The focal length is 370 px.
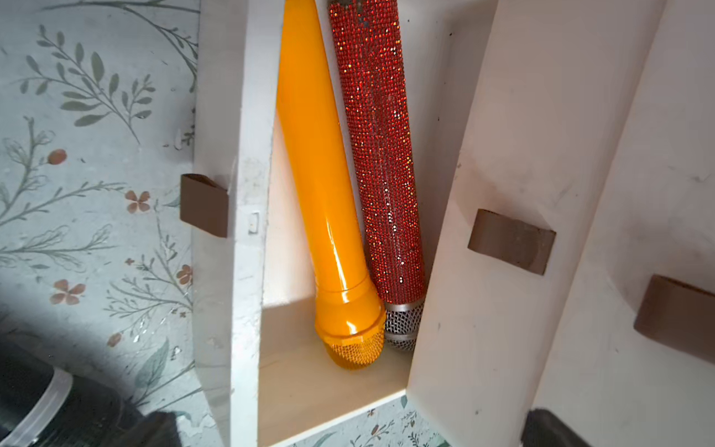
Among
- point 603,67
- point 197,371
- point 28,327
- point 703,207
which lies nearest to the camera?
point 703,207

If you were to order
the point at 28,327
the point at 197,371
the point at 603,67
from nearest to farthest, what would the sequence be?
the point at 603,67, the point at 28,327, the point at 197,371

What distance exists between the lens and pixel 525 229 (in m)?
0.171

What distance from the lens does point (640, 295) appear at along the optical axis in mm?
136

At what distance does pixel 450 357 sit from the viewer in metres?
0.217

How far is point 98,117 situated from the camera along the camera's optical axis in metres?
0.177

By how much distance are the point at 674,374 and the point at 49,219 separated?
0.264 meters

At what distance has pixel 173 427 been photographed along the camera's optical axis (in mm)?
84

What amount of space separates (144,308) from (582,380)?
0.729 ft

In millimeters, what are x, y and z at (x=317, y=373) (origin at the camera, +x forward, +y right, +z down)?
(244, -26, 91)

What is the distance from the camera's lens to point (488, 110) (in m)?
0.195

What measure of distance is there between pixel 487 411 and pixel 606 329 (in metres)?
0.078

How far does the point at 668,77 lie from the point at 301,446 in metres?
0.330

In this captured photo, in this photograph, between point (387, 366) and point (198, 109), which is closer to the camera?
point (198, 109)

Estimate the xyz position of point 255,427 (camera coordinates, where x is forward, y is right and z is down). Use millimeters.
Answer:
(186, -51, 95)

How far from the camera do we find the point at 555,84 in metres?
0.165

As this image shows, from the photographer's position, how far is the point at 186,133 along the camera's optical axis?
0.656 feet

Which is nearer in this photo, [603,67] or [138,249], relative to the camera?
[603,67]

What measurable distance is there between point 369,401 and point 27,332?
18.4 cm

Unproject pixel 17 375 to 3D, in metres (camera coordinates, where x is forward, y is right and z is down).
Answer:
(0.164, -0.149, 0.063)

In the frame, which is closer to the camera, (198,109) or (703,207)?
(703,207)

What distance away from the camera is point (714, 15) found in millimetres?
121

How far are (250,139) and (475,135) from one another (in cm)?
12.0
